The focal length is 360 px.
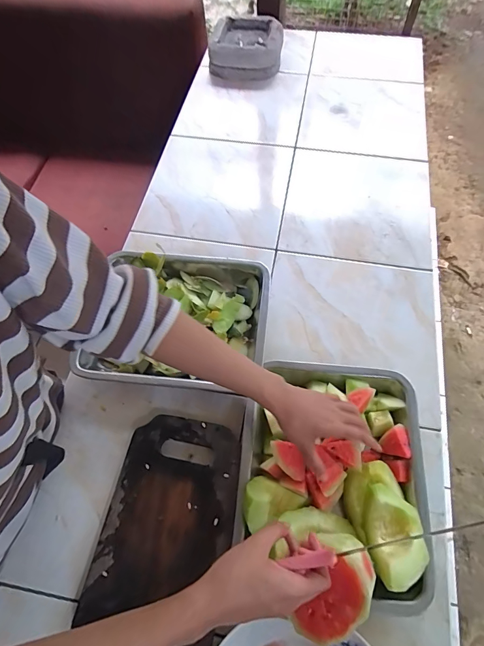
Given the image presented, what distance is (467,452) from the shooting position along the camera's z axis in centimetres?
135.8

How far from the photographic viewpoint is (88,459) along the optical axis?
1.770ft

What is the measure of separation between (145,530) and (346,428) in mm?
298

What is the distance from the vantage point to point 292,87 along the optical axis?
3.111 ft

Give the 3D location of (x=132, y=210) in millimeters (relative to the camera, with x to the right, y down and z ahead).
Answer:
(-354, -363, 1193)

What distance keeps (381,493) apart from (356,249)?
17.74 inches

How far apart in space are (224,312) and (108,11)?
121.6 cm

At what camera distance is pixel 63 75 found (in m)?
1.379

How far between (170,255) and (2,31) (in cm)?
128.6

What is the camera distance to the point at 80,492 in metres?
0.520

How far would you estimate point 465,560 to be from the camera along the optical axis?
1.135m

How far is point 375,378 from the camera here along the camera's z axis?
55.1 centimetres

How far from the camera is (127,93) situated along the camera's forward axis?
1.373m

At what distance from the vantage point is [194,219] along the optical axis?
75.7 centimetres

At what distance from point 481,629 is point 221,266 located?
1341 mm

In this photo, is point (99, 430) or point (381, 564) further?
point (99, 430)

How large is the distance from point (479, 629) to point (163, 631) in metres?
1.294

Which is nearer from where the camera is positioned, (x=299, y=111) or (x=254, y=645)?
(x=254, y=645)

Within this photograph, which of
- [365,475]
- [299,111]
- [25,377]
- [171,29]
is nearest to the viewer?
[25,377]

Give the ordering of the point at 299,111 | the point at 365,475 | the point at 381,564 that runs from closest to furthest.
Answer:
the point at 381,564 → the point at 365,475 → the point at 299,111

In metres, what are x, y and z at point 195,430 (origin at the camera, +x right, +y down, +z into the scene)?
(-0.069, 0.161, 0.541)

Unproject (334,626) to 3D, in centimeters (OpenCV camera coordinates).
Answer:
(9.3, 30.8, 35.8)

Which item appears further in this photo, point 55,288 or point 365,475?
point 365,475
